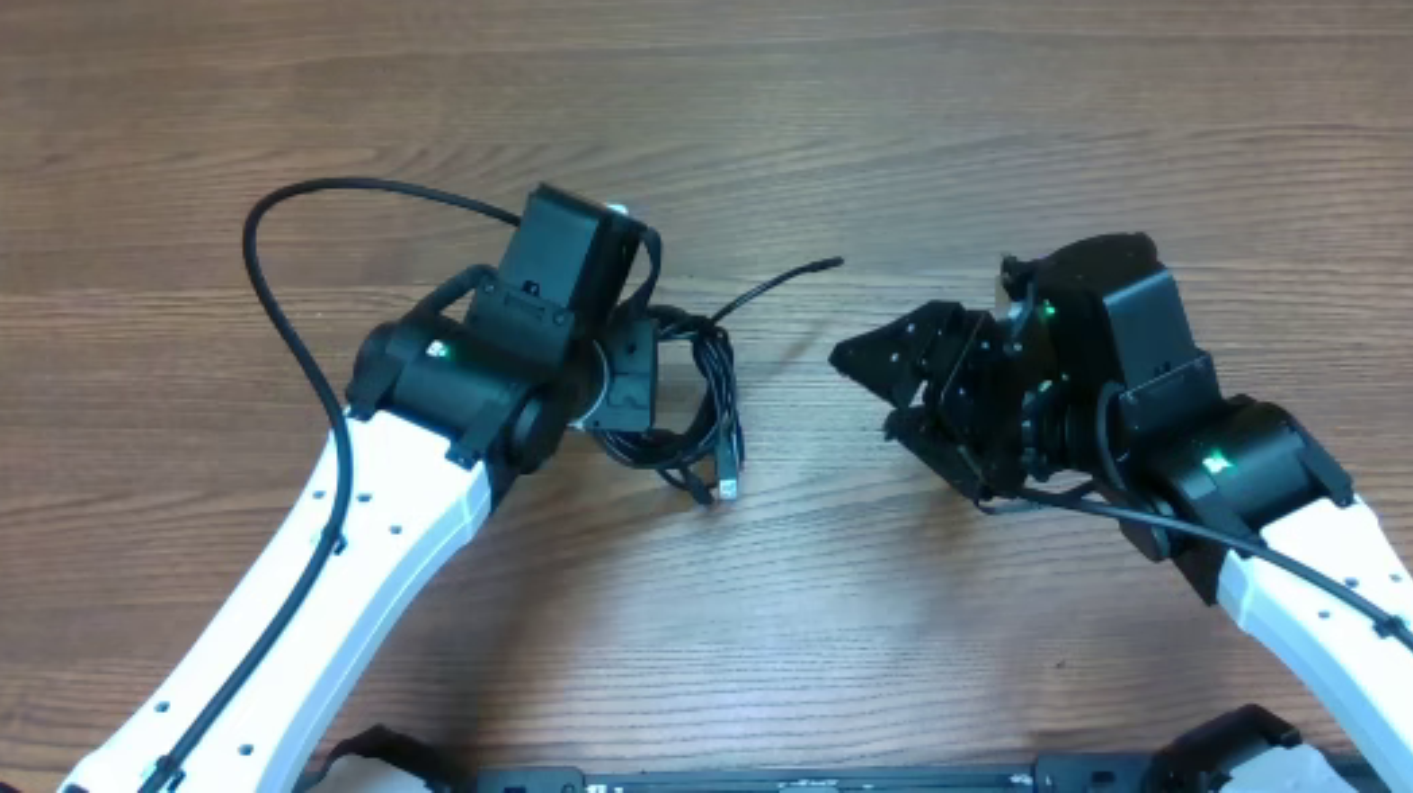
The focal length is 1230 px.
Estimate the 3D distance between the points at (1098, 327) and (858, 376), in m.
0.167
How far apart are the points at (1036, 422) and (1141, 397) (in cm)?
7.5
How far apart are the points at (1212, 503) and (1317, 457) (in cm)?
5.2
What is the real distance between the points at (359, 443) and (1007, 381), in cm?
34.3
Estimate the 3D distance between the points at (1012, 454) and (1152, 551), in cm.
12.3
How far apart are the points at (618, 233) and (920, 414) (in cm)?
26.9
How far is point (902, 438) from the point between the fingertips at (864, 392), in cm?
3.7
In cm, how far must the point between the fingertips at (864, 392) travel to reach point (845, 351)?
3.7
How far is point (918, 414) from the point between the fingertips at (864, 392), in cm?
3.8
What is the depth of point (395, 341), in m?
0.519
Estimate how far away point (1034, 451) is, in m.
0.651
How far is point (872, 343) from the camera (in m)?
0.724
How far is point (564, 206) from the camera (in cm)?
56.7
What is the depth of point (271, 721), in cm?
42.6
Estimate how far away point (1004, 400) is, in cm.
65.8
